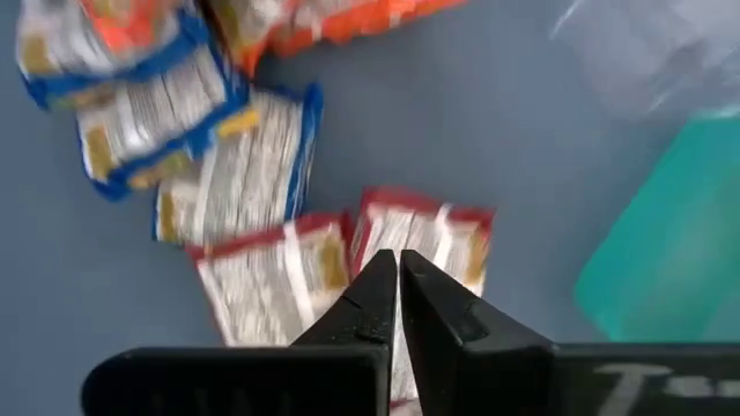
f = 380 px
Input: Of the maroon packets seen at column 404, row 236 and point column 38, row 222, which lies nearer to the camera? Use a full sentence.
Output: Checking the maroon packets seen at column 404, row 236 against point column 38, row 222, the one with less depth is the maroon packets seen at column 404, row 236.
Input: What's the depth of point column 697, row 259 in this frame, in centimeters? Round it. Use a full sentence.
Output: The depth of point column 697, row 259 is 24cm.
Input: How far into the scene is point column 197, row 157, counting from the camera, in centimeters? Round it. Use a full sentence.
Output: From where the picture was taken, point column 197, row 157 is about 25cm away.
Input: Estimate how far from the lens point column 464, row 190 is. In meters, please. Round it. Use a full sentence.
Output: The range from the camera to point column 464, row 190 is 0.28m.
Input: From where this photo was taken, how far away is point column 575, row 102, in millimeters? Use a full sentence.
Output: Point column 575, row 102 appears at a camera distance of 277mm.
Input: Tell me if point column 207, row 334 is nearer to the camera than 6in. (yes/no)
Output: No.
